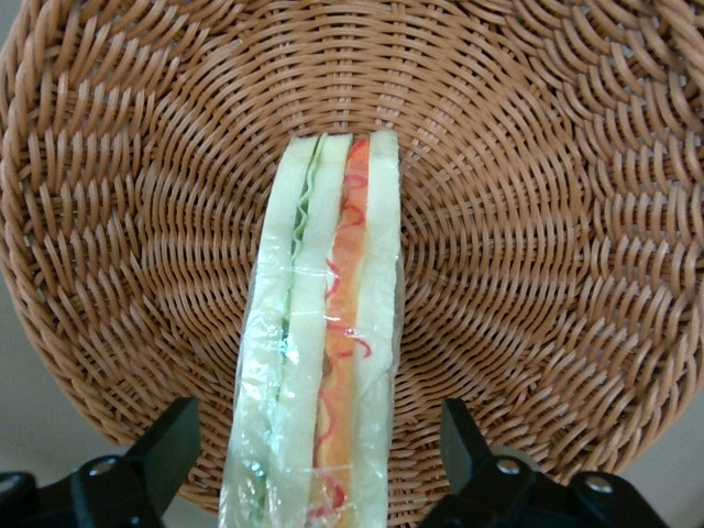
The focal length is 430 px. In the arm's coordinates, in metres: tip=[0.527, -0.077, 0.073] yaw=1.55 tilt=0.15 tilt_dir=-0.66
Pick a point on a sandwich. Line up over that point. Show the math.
Sandwich: pixel (325, 330)
Spot straight below the gripper: (323, 406)
Gap right in the picture ≈ 0.004 m
Gap up in the picture ≈ 0.039 m
Picture right, in the arm's axes = (cos(yaw), sin(yaw)) = (cos(1.55), sin(1.55)) = (0.021, 1.000)
Picture up, in the arm's axes = (-sin(yaw), cos(yaw)) = (-1.000, 0.021)
Move = gap right × picture right + gap up × picture up = 0.004 × (0.021, 1.000) + 0.039 × (-1.000, 0.021) = (-0.039, 0.005) m
Target = tip + move = (0.527, -0.077) + (-0.039, 0.005) = (0.488, -0.072) m
Distance to move = √((-0.039)² + 0.005²) = 0.039 m
Already lined up (within 0.02 m)? 0.039 ≥ 0.02, so no
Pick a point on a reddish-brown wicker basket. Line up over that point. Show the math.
Reddish-brown wicker basket: pixel (528, 220)
Spot straight below the gripper: (323, 406)
Gap right in the picture ≈ 0.086 m
Gap up in the picture ≈ 0.063 m
Picture right, in the arm's axes = (cos(yaw), sin(yaw)) = (cos(1.55), sin(1.55)) = (0.021, 1.000)
Picture up, in the arm's axes = (-sin(yaw), cos(yaw)) = (-1.000, 0.021)
Move = gap right × picture right + gap up × picture up = 0.086 × (0.021, 1.000) + 0.063 × (-1.000, 0.021) = (-0.061, 0.087) m
Target = tip + move = (0.527, -0.077) + (-0.061, 0.087) = (0.466, 0.010) m
Distance to move = √((-0.061)² + 0.087²) = 0.106 m
Already lined up (within 0.02 m)? 0.106 ≥ 0.02, so no
